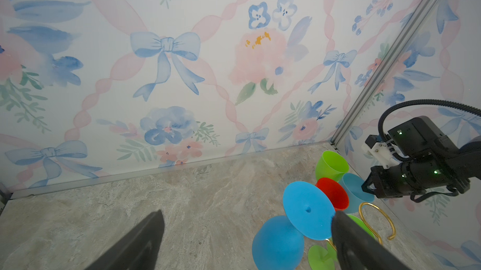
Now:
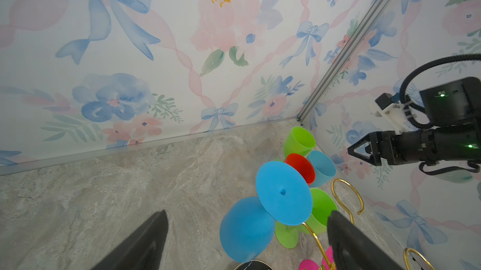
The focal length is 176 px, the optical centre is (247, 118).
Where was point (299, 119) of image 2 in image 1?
[333, 143]
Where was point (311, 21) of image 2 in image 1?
[337, 50]
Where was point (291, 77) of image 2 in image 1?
[321, 102]
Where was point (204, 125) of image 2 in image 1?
[238, 148]
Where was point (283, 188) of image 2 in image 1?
[308, 206]
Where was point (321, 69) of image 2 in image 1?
[352, 92]
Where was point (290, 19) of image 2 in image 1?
[315, 51]
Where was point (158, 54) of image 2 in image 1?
[203, 90]
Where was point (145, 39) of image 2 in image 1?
[193, 79]
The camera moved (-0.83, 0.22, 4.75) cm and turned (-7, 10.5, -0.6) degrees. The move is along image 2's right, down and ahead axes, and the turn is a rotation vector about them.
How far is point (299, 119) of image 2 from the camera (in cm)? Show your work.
Same point in image 1: (333, 143)
Lens distortion: small
Without the rotation = (333, 143) rotated by (7, -10.5, 0.6) degrees = (295, 121)
Disparity in x = 295 − 299 = -4 px, too small to triangulate
Estimated depth ≈ 94.2 cm
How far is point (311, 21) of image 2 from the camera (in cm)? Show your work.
Same point in image 1: (337, 50)
Lens distortion: small, but non-square pixels can throw off triangulation
Estimated depth ≈ 55.9 cm
